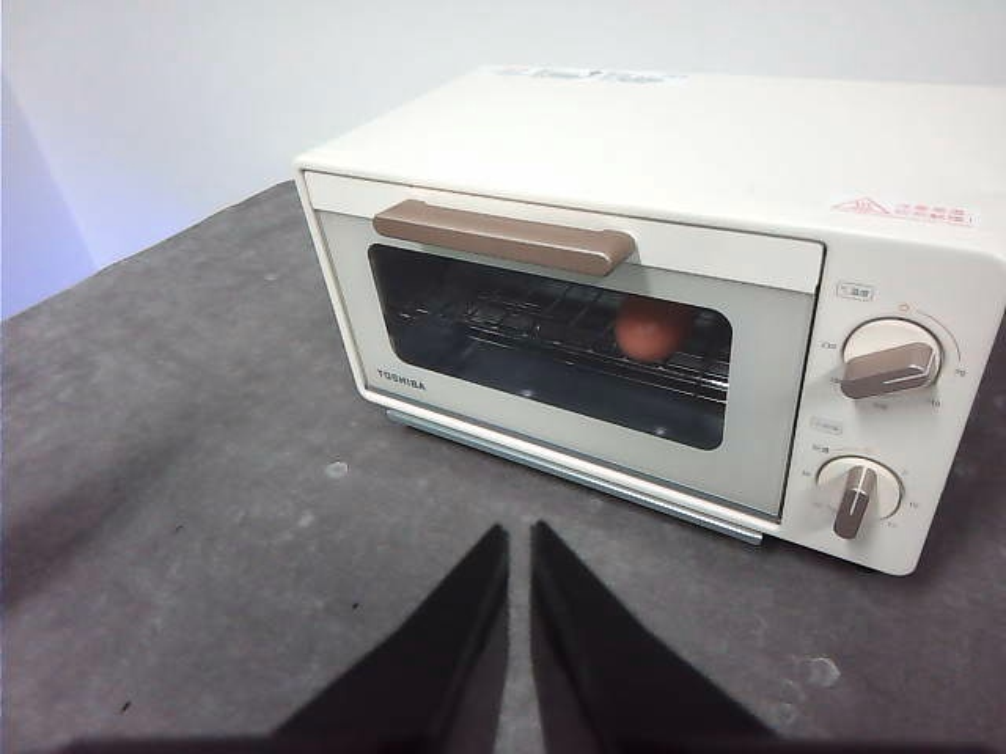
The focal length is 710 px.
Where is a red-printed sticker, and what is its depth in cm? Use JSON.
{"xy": [865, 204], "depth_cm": 29.0}
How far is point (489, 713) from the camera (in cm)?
9.6
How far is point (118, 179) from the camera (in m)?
1.15
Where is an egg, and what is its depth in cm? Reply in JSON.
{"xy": [651, 325], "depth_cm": 34.9}
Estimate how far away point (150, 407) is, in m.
0.58
